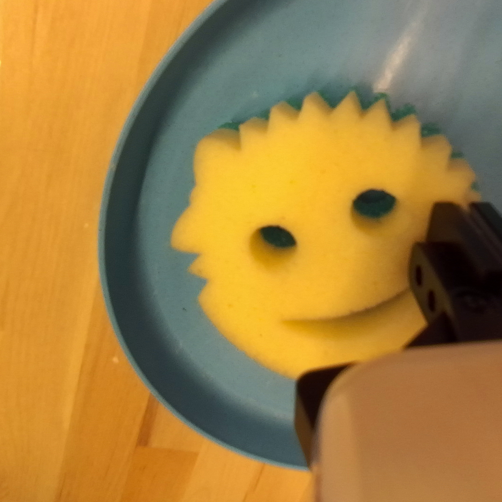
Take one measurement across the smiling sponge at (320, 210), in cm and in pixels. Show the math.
Physical size ≈ 9.4 cm
Opposite edges: (259, 363), (362, 108)
Apparent size = √((362 − 259)² + (363 − 108)²) = 275 px
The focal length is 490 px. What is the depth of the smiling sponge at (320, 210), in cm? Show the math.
Depth = focal length × physical size ÷ apparent size = 490 × 9.4 ÷ 275 = 16.7 cm
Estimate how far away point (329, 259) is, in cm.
16.2
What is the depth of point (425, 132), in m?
0.156
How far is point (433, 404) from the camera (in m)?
0.070
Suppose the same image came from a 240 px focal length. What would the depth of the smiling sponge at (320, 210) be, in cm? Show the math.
Depth = focal length × physical size ÷ apparent size = 240 × 9.4 ÷ 275 = 8.2 cm
